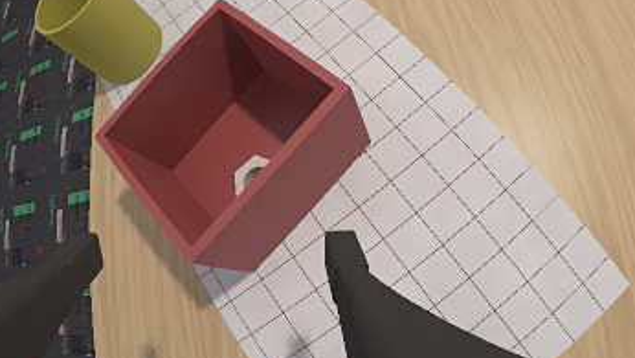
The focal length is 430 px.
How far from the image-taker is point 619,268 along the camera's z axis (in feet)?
0.745

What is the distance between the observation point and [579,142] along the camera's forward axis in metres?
0.253

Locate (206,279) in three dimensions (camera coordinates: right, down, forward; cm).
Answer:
(-7.7, 7.2, 29.1)

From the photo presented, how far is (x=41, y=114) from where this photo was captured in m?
1.381

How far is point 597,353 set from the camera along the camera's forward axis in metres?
0.218

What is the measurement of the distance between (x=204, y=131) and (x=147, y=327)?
0.156 m

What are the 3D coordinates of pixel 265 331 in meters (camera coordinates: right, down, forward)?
(-0.033, 0.102, 0.273)

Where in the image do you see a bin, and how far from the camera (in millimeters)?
(226, 125), 315 millimeters

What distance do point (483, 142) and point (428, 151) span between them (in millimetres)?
38

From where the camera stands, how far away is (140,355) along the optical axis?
0.288 meters

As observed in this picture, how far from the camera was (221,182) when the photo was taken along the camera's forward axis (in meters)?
0.304

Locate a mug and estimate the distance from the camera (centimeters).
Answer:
(105, 21), 28.6 centimeters

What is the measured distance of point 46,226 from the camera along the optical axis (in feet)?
4.066

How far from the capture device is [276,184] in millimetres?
218
